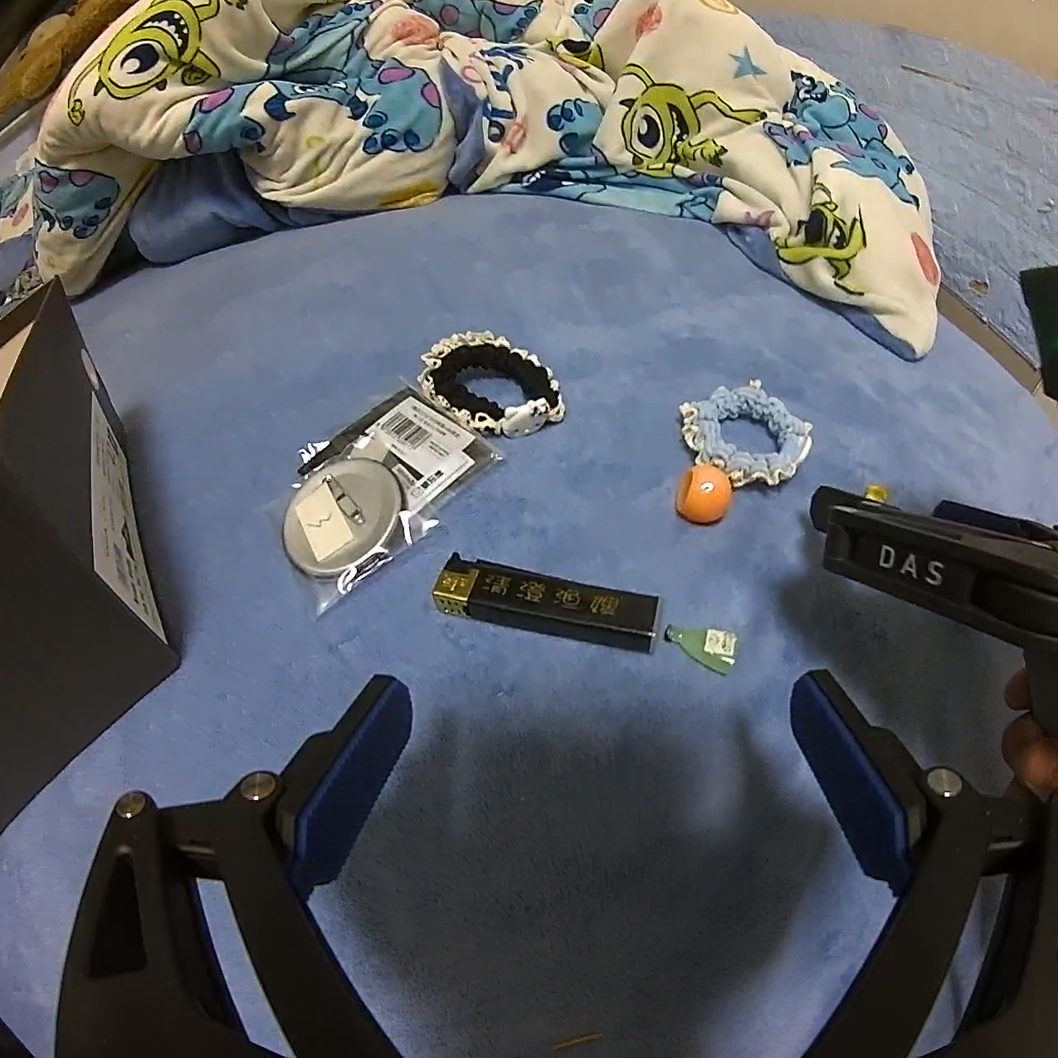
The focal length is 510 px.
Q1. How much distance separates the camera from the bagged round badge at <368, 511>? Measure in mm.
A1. 187 millimetres

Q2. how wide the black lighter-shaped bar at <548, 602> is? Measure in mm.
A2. 20 millimetres

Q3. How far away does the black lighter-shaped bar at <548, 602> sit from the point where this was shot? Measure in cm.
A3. 17.0 centimetres

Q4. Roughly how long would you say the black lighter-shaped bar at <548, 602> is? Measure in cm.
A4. 7.9 centimetres

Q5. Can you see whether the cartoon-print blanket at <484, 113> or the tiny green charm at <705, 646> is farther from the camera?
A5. The cartoon-print blanket

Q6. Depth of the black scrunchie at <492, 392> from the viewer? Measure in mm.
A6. 250 millimetres

